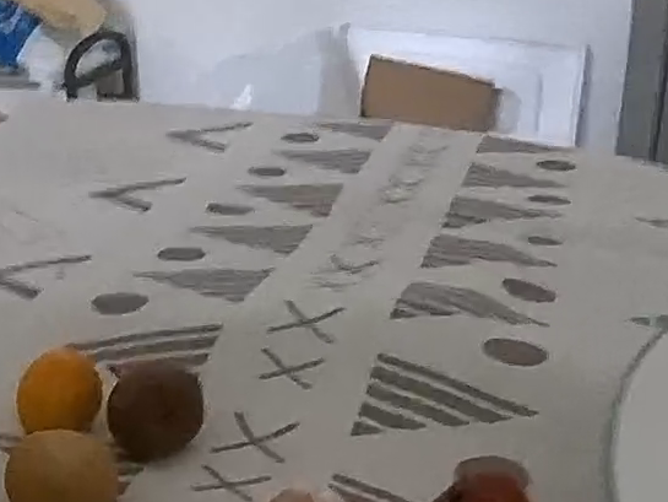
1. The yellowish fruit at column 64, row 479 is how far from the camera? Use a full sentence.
The camera is separated from the yellowish fruit at column 64, row 479 by 20.4 centimeters.
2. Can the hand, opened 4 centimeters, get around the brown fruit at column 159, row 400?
yes
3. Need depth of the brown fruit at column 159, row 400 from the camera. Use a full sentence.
Judging by eye, the brown fruit at column 159, row 400 is 23.3 centimeters from the camera.
